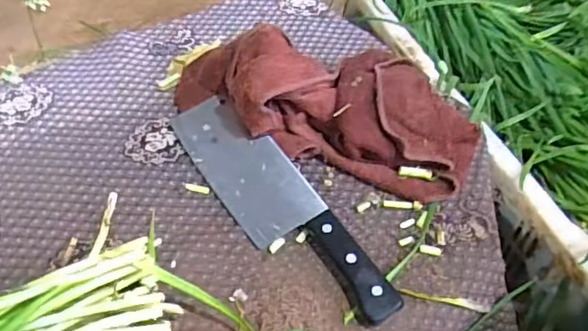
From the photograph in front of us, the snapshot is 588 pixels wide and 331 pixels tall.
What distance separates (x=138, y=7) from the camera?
4.057 feet

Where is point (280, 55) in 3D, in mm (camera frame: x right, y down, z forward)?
(-12, -94, 461)

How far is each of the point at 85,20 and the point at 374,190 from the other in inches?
38.54

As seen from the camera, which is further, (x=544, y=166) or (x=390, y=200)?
(x=544, y=166)

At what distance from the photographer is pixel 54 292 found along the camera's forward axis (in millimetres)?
335

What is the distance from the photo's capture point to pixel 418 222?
0.443 meters

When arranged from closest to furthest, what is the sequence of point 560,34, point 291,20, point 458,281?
point 458,281 < point 291,20 < point 560,34

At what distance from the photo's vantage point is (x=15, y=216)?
448 mm

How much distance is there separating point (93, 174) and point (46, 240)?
7.1cm

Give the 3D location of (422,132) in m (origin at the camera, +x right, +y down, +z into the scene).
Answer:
(0.112, -0.029, 0.472)

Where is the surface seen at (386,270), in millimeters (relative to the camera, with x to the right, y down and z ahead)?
(72, 82, 420)

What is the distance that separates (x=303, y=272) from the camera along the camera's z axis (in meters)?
0.417

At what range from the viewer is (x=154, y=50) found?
0.588 m

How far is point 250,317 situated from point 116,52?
34.0cm

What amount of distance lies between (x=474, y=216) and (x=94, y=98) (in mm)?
379

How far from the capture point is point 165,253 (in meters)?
0.424

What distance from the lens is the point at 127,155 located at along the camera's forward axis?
1.614ft

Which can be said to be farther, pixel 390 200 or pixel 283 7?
pixel 283 7

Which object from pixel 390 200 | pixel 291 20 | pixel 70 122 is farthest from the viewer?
pixel 291 20

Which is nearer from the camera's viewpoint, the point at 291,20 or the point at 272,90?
the point at 272,90

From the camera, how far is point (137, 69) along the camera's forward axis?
56.6 cm

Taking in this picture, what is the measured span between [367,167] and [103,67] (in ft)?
0.989
